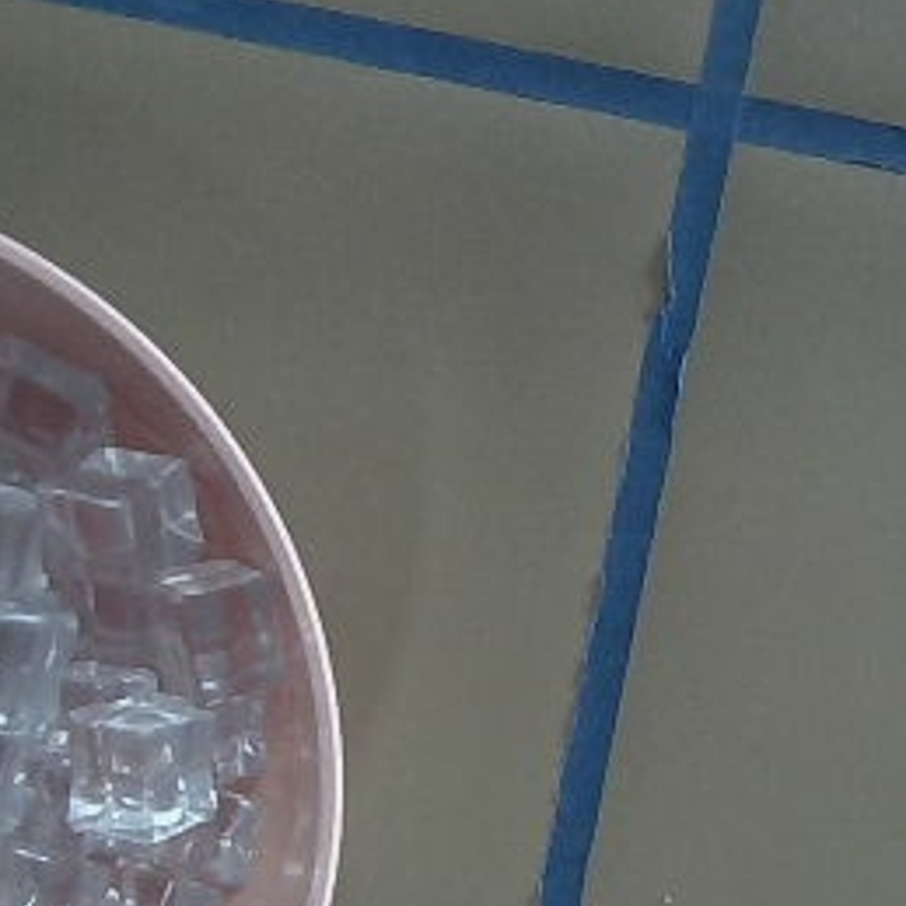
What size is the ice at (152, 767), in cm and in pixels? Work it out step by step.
True size ≈ 2.7 cm
Edge pixels: (71, 767), (211, 767)
Size in pixels = 211 − 71 = 140 px
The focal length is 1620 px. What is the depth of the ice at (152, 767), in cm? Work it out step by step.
Depth = focal length × true size / size in pixels = 1620 × 2.7 / 140 = 31.2 cm
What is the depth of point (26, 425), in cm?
32.1
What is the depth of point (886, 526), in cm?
36.8
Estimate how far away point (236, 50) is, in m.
0.36
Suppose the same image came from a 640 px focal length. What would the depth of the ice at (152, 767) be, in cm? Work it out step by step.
Depth = focal length × true size / size in pixels = 640 × 2.7 / 140 = 12.3 cm
